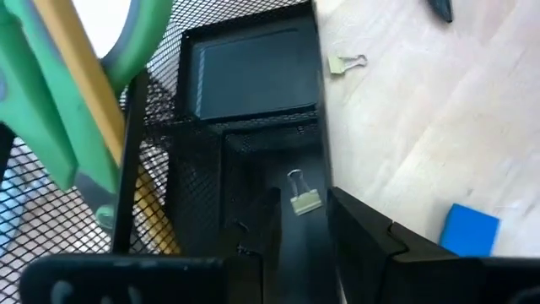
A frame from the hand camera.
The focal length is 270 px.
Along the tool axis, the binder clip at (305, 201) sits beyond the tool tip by 0.040 m.
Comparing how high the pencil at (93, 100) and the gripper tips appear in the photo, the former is higher.
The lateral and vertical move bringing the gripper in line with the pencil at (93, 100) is 0.059 m left and 0.044 m up.
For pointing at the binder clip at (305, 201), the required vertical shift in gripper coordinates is down.
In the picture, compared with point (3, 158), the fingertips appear lower.
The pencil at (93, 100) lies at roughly 0.073 m from the camera.
